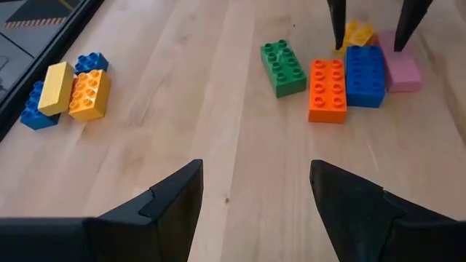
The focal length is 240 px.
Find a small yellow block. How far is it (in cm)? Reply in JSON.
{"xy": [91, 84], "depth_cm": 28.4}
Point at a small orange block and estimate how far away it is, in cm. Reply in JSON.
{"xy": [328, 90], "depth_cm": 21.9}
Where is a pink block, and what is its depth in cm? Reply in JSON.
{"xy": [403, 75], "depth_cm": 21.9}
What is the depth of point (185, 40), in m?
0.333
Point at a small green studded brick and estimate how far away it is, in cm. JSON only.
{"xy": [287, 76], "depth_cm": 23.8}
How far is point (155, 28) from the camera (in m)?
0.363
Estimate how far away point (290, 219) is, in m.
0.185
